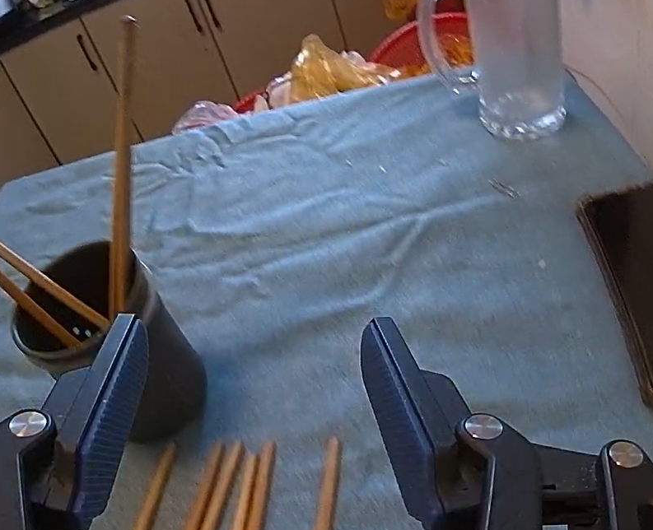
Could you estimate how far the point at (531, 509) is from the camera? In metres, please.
0.065m.
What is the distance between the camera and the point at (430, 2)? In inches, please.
That's 14.4in.
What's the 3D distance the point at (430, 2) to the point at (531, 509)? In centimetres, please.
Close to 39.1cm.
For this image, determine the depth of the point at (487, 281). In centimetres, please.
31.2cm.
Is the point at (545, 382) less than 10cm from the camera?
No.
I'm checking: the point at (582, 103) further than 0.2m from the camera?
Yes.
